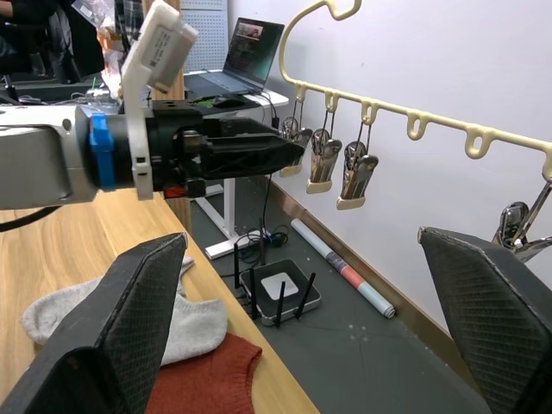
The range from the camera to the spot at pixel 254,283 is 1060 mm.
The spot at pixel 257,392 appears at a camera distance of 312 mm.
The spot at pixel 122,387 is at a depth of 63 mm.
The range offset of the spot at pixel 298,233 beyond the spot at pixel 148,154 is 1311 mm.
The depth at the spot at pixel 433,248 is 102 mm.
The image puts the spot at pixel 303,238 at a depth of 1502 mm.
